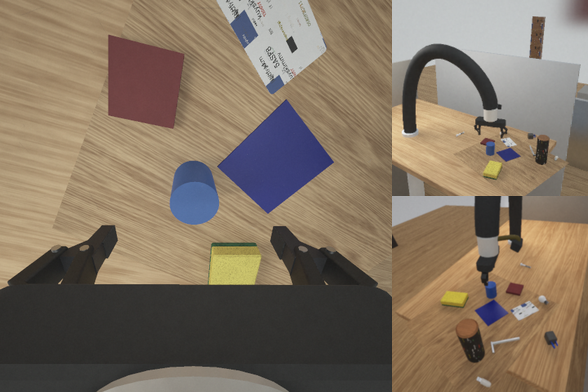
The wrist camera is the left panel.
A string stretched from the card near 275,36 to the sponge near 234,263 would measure 9.0 inches.
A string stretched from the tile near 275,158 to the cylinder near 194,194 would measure 4.0 inches.
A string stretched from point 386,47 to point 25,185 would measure 14.5 inches.
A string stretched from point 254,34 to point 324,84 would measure 3.0 inches.
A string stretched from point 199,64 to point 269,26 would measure 2.4 inches.
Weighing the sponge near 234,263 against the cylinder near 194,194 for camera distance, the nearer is the cylinder.
